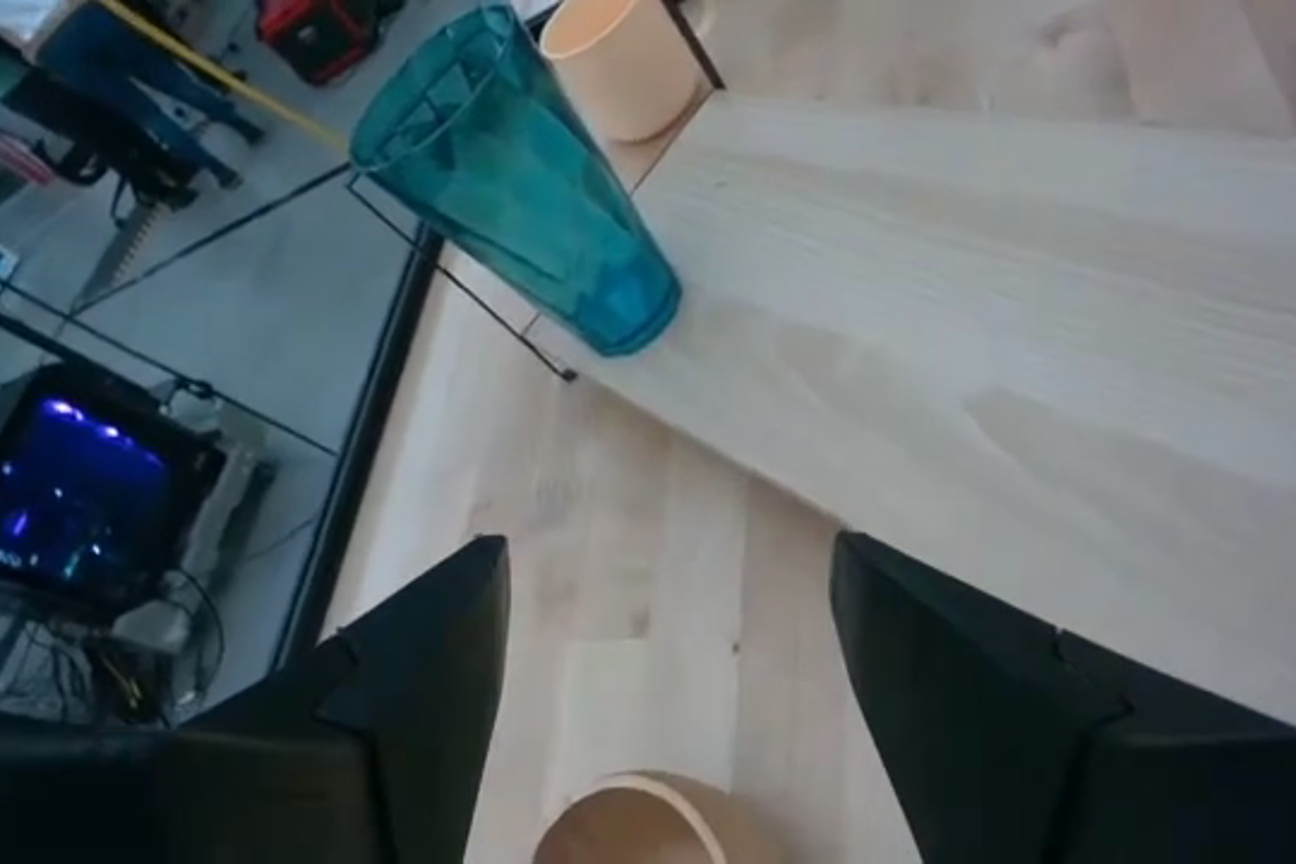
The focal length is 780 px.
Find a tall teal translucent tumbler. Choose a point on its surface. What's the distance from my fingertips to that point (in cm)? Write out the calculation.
Where the fingertips would meet: at (676, 575), depth ≈ 11.0 cm
Tall teal translucent tumbler: at (471, 142), depth ≈ 29.1 cm
Forward = object depth - fingertip depth = 29.1 - 11.0 = 18.1 cm
Right of the fingertips ≈ -6.0 cm
Down from the fingertips ≈ -13.0 cm
Distance = sqrt(forward^2 + right^2 + down^2) = sqrt(18.1^2 + (-6.0)^2 + (-13.0)^2) = 23.1 cm
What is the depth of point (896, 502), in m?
0.280
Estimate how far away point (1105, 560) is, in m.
0.233
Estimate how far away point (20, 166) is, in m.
4.340
